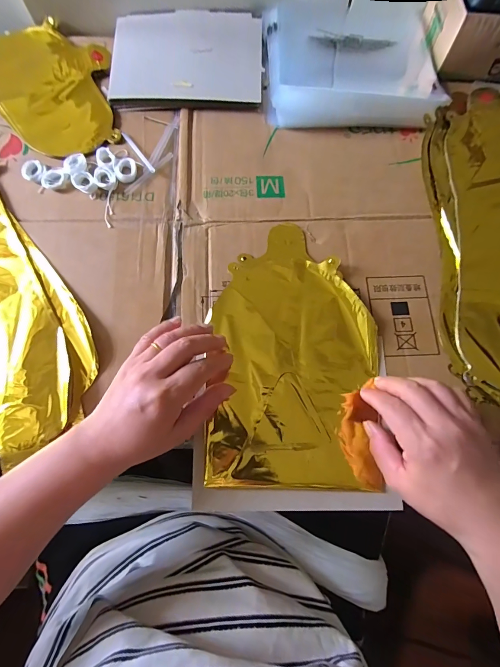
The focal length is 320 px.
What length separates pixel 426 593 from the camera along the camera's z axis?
558 millimetres

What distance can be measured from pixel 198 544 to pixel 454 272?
408mm

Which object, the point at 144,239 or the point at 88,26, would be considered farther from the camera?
the point at 88,26

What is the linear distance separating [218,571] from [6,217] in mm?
449

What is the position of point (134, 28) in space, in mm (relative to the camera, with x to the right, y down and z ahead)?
(-165, -433, 473)

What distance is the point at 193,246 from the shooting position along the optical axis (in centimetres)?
37.0

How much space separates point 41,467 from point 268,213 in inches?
13.22

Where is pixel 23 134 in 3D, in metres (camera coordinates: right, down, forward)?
(-0.292, -0.255, 0.421)

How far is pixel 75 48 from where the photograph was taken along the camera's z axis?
1.547ft

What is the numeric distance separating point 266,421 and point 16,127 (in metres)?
0.487

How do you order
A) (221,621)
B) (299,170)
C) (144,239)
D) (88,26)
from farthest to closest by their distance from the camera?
1. (88,26)
2. (299,170)
3. (144,239)
4. (221,621)

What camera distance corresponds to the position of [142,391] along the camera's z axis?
0.243 m

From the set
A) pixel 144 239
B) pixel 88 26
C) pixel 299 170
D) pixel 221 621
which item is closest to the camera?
pixel 221 621

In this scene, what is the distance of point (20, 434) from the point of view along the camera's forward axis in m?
0.290

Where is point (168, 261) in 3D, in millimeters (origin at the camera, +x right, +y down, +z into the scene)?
(-92, -80, 365)

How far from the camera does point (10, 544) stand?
0.728 feet

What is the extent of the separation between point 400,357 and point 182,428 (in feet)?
0.751

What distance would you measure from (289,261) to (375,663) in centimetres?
68.3

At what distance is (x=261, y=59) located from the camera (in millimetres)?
460

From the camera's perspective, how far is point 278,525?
0.394 metres

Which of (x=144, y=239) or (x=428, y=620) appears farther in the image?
(x=428, y=620)

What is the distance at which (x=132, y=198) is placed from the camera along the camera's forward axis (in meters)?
0.392

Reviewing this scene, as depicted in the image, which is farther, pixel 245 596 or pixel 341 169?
pixel 341 169
